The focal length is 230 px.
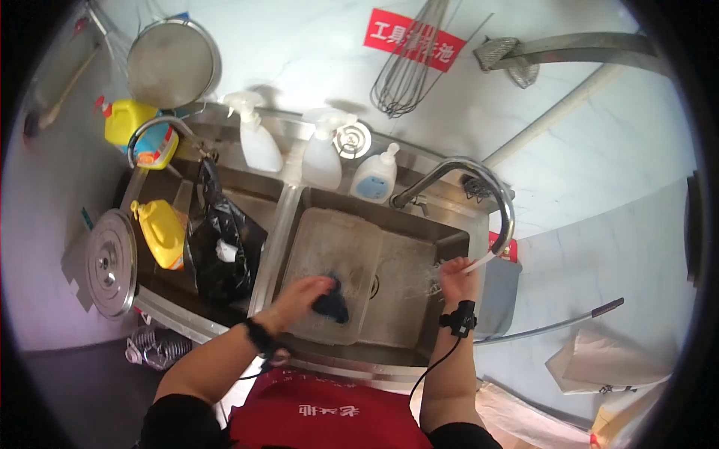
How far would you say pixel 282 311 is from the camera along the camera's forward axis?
349 millimetres

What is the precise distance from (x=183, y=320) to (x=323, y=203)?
1.824 ft

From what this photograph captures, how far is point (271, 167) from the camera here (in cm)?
57.5

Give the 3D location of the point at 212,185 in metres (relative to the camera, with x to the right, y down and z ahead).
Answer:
(-0.383, -0.120, 0.547)

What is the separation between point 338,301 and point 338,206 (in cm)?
30.7

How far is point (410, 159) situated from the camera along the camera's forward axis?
1.857 feet

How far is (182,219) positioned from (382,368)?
725mm

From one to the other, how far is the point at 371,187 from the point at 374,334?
0.53 metres

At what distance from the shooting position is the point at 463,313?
1.225ft

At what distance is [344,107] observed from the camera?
436 millimetres

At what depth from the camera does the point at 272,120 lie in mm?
519

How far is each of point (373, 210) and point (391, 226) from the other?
8.8cm

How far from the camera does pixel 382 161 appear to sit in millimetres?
438

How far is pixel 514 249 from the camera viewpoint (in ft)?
3.20

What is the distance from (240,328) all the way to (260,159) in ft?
1.34

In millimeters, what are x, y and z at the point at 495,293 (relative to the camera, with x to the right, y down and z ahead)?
(647, 289, 861)

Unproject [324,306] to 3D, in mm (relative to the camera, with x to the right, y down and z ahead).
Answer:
(-86, 249, 706)

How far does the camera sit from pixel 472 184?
512mm
